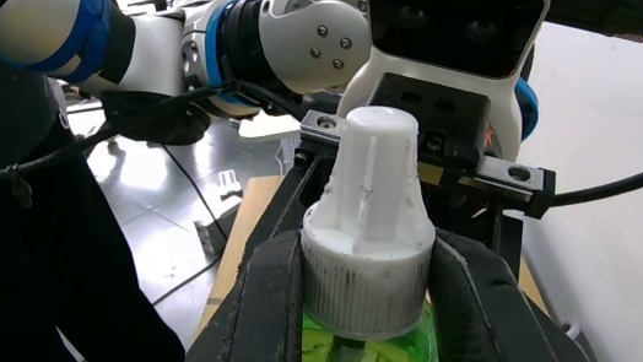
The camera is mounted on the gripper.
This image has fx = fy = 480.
How wide do my fingers need to spread to hold the white screw cap at pixel (368, 234)? Tell me briefly.
Approximately 0.025 m.

length the white screw cap at pixel (368, 234) please
Tell me briefly.
Estimated 0.045 m.

